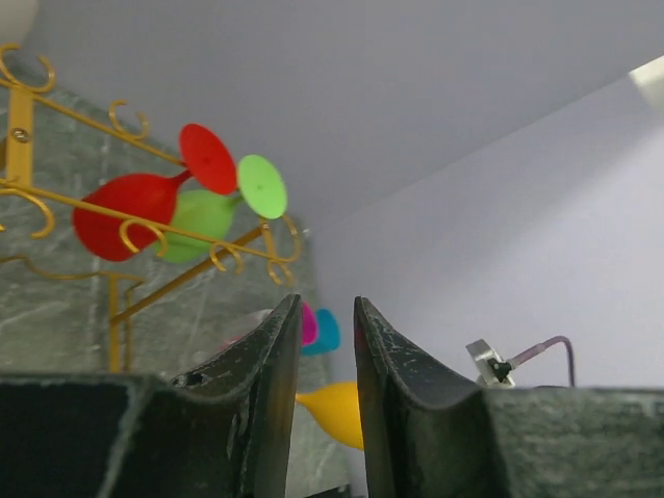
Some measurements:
Input: How far does pixel (99, 240) lie from the point of view of this shot?
Output: approx. 16.6 inches
Input: Straight-line distance, pixel (340, 366) to pixel (224, 59)?
Output: approx. 29.6 inches
Input: From this vantage point, how far off is pixel (271, 130)?
Output: approx. 34.3 inches
